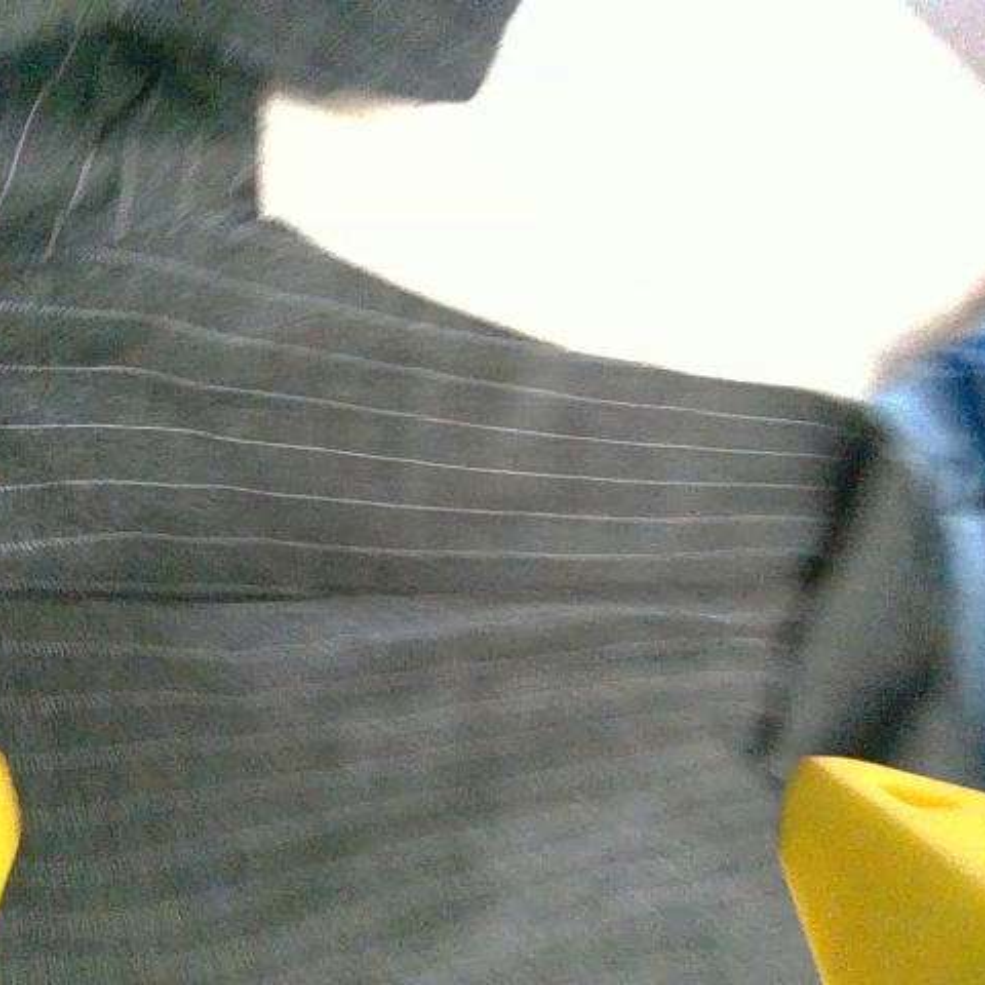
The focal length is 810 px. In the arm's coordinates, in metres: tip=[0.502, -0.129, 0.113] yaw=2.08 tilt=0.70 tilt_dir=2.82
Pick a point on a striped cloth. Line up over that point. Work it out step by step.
Striped cloth: pixel (304, 534)
Going straight down, the gripper lands at: (155, 649)
Gap right in the image ≈ 0.036 m
Gap up in the image ≈ 0.025 m
Image right, in the arm's axes = (cos(yaw), sin(yaw)) = (cos(2.08), sin(2.08)) = (-0.487, 0.873)
Image up, in the arm's axes = (-sin(yaw), cos(yaw)) = (-0.873, -0.487)
Move = gap right * image right + gap up * image up = 0.036 * (-0.487, 0.873) + 0.025 * (-0.873, -0.487) = (-0.039, 0.019) m
Goal = tip + move = (0.502, -0.129) + (-0.039, 0.019) = (0.463, -0.110) m
Length of the move = sqrt((-0.039)^2 + 0.019^2) = 0.043 m
Already lined up (within 0.02 m)? 0.043 >= 0.02, so no
